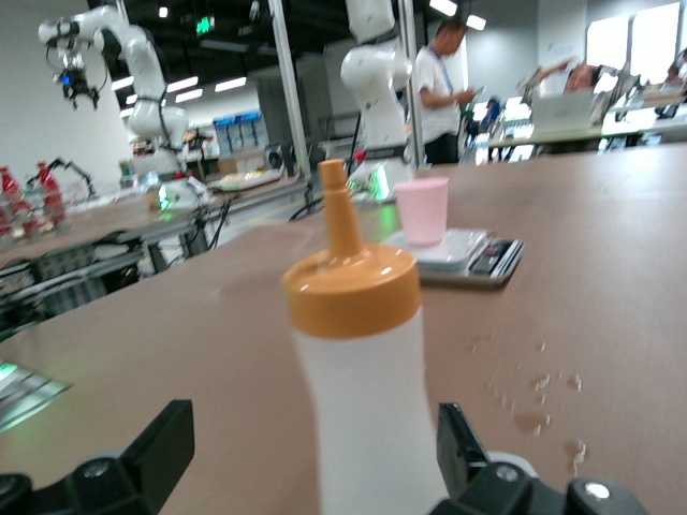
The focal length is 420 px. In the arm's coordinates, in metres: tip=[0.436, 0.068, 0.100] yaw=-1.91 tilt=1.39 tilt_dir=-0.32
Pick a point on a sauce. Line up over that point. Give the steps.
Sauce: pixel (361, 376)
Spot straight below the gripper: (318, 410)
Error right in the image ≈ 0.020 m
Error up in the image ≈ -0.005 m (measured parallel to the ground, though from here the point appears above the landing spot)
Image right, in the arm's axes = (cos(yaw), sin(yaw)) = (cos(-1.91), sin(-1.91)) = (-0.333, -0.943)
Image up, in the arm's axes = (-sin(yaw), cos(yaw)) = (0.943, -0.333)
Move = error right × image right + error up × image up = 0.020 × (-0.333, -0.943) + (-0.005) × (0.943, -0.333) = (-0.011, -0.017) m
Target = tip + move = (0.436, 0.068) + (-0.011, -0.017) = (0.425, 0.051) m
Distance to move = √((-0.011)² + (-0.017)²) = 0.02025 m
Lined up already (within 0.02 m)? 0.02025 ≥ 0.02, so no
